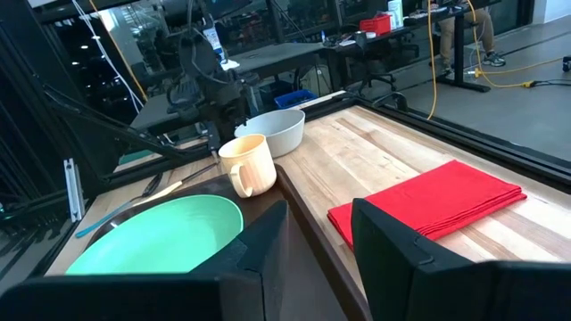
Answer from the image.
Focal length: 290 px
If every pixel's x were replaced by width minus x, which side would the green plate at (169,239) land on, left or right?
right
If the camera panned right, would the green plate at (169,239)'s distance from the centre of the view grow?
yes
